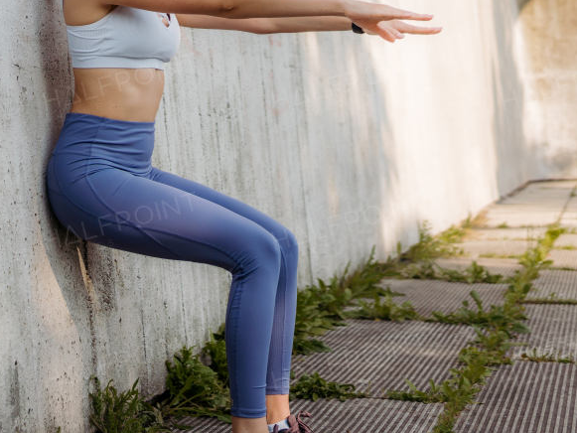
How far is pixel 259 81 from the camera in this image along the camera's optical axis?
4.29m

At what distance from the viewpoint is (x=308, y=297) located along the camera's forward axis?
469 cm

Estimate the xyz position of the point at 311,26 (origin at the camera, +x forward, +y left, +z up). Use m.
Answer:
(2.80, -0.07, 0.59)

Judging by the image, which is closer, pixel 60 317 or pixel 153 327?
pixel 60 317

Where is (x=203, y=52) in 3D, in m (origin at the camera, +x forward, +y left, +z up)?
(3.65, 0.35, 0.66)

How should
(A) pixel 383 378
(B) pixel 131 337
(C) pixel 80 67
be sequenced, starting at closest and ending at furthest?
(C) pixel 80 67, (B) pixel 131 337, (A) pixel 383 378

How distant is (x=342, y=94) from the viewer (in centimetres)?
556

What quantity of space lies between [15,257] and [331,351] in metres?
1.97

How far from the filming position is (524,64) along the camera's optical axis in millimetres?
16413

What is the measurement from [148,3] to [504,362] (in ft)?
7.46

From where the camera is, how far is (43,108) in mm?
2536

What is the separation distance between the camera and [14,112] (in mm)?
2392

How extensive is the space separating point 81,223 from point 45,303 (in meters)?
0.25

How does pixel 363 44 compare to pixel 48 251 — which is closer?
pixel 48 251

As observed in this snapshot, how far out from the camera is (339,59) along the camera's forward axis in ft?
18.1

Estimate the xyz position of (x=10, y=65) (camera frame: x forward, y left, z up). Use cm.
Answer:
(238, 74, 40)

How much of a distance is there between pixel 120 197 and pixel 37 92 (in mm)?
407

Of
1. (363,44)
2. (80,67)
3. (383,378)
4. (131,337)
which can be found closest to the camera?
(80,67)

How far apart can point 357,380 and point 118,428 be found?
44.4 inches

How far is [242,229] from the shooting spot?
2433 mm

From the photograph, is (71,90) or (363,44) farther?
(363,44)

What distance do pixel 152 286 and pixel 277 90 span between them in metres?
1.66

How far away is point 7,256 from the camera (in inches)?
91.9
